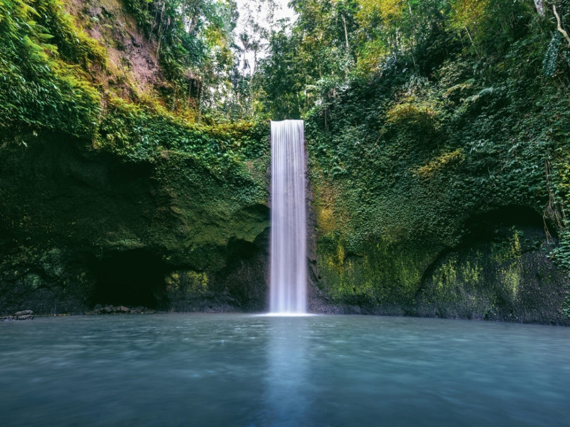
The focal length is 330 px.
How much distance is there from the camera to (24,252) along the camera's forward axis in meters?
8.54

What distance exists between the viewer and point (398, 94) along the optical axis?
1087cm

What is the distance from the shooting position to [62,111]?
8.17 metres

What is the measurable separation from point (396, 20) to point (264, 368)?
14057mm

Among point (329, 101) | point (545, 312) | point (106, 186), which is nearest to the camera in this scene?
point (545, 312)

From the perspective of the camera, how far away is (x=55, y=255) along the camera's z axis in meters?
9.05

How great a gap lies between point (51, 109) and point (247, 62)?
15992 millimetres

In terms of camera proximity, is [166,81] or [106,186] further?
[166,81]

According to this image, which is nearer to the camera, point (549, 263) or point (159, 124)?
point (549, 263)

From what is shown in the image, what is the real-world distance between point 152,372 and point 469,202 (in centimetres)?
801

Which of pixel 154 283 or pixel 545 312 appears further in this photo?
pixel 154 283

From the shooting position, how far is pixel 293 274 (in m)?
10.8

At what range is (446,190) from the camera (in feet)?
28.7

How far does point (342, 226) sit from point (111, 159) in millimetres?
7165

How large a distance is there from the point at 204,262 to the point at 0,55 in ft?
23.2

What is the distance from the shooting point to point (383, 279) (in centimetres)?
948

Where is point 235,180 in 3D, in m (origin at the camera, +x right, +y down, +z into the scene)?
(-1.70, -1.15, 11.31)

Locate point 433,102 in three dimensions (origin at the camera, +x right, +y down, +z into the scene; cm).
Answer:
(436, -326, 959)

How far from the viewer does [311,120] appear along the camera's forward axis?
12.2 metres

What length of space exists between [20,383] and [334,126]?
10907 mm

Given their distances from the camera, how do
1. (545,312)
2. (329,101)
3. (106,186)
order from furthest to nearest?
(329,101)
(106,186)
(545,312)

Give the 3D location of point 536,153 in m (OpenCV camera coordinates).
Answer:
(5.59, -1.32, 7.25)

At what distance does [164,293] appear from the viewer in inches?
424
